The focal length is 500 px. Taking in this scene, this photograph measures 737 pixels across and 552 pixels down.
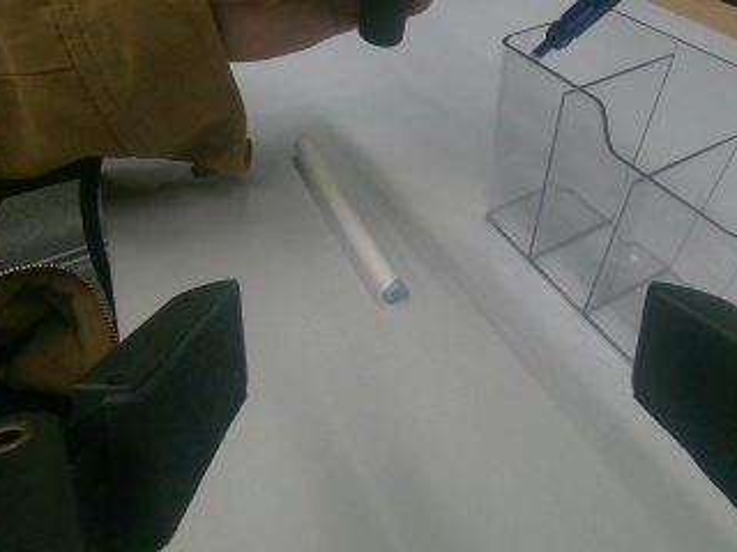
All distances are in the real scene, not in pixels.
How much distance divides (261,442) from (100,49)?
203 millimetres

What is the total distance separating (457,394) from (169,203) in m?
0.22

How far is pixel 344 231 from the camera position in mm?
278

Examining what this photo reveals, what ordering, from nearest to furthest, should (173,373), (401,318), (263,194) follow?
(173,373), (401,318), (263,194)

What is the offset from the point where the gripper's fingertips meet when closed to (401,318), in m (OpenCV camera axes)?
(0.004, 0.014, 0.132)

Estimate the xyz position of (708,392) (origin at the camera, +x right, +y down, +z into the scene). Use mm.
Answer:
(51, 17, 72)

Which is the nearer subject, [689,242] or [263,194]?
[689,242]

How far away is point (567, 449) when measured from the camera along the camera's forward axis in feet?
0.64

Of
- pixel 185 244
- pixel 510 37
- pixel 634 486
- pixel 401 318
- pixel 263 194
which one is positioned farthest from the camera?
pixel 263 194

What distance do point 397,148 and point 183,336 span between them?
11.26 inches

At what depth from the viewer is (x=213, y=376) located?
0.260ft

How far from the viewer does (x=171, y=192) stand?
0.33 m

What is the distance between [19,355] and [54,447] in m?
0.30

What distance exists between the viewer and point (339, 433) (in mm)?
208

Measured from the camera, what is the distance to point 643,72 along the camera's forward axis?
20.0 cm

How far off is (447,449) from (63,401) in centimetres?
22.1

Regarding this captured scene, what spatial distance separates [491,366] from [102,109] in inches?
9.18

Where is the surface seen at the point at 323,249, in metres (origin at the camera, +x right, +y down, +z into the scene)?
(-0.025, -0.015, 0.280)

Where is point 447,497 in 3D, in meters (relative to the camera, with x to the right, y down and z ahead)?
(0.030, 0.084, 0.187)

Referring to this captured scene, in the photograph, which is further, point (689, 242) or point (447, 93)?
point (447, 93)

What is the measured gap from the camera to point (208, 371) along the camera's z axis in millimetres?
77

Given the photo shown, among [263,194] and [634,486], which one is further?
[263,194]

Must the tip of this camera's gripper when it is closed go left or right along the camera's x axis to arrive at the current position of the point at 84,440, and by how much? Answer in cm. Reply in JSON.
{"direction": "left", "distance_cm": 4.6}

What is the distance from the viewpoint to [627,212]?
182 mm

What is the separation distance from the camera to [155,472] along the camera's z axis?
6.4 cm

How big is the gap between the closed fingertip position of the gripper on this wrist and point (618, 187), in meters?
0.11

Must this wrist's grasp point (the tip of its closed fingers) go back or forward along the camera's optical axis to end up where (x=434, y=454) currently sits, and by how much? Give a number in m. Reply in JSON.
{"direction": "forward", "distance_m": 0.087}
